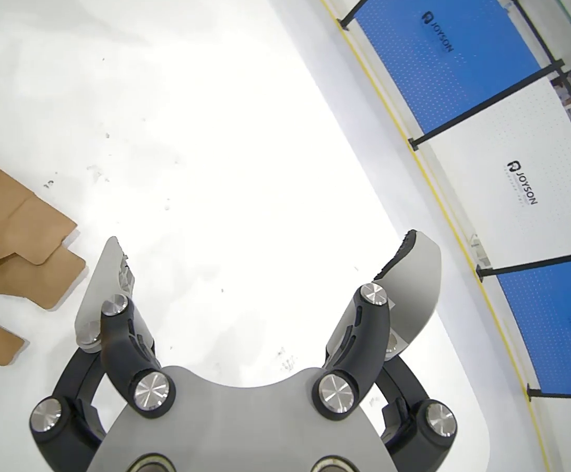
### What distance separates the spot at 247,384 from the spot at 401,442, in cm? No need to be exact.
Around 18 cm

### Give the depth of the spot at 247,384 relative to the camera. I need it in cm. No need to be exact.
Around 22 cm

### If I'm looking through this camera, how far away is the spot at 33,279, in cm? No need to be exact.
Around 14 cm

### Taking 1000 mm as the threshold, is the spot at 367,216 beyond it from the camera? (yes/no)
No

